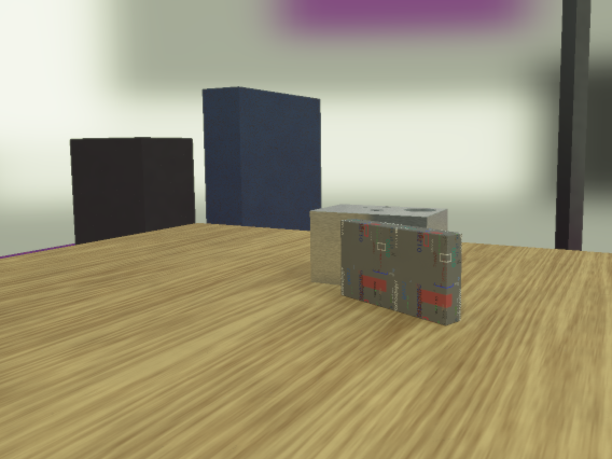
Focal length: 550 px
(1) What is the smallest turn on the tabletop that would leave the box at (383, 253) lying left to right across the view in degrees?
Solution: 52 deg
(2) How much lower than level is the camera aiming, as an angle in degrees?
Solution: 8 deg
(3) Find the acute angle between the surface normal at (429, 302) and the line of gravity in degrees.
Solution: 90 deg
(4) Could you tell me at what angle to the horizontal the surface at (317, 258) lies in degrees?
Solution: 90 deg
